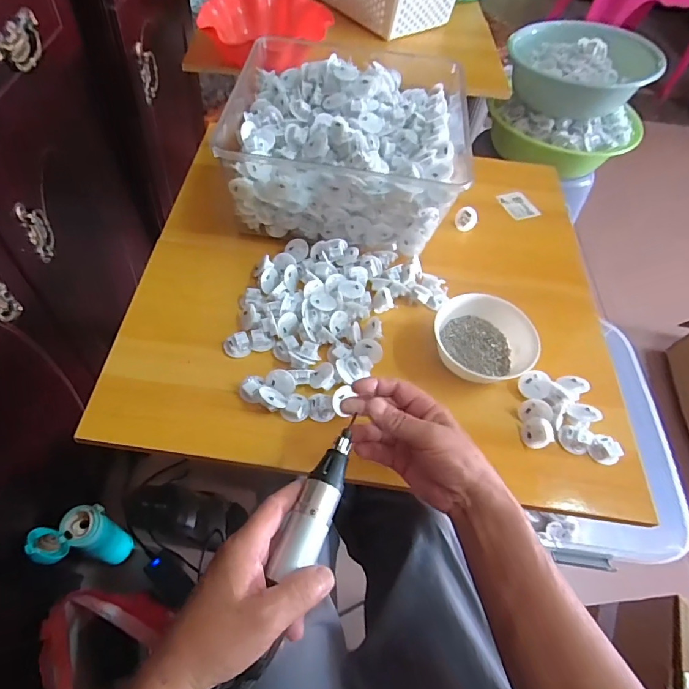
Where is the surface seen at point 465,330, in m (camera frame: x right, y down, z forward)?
(0.143, -0.016, 0.568)

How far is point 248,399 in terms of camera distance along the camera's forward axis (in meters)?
0.484

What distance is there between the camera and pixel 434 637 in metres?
0.458

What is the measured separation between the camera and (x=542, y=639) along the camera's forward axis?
0.341 meters

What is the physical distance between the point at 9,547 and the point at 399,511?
1.819 ft

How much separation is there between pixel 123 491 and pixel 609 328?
0.984 m

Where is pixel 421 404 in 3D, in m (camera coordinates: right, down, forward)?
(0.068, 0.056, 0.427)

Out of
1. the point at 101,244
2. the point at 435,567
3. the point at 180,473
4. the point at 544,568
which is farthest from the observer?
the point at 180,473

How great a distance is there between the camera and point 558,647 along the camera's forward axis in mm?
336

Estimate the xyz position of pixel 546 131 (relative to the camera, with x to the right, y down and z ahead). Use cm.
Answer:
(41.4, -44.5, 102.1)

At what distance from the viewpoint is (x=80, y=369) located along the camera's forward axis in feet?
2.283

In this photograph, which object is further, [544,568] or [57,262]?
[57,262]

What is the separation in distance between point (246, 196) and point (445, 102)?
32.1 cm

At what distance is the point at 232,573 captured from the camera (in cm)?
29.4

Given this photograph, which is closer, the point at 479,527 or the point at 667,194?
the point at 479,527

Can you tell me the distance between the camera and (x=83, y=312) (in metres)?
0.687

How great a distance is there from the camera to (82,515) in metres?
0.653

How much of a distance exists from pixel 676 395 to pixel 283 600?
1.152 m

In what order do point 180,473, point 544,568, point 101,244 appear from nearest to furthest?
point 544,568 < point 101,244 < point 180,473

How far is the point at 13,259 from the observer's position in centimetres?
50.5

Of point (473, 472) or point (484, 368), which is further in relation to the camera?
point (484, 368)

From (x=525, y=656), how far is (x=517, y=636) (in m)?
0.013

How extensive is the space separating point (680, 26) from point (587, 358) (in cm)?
182.5
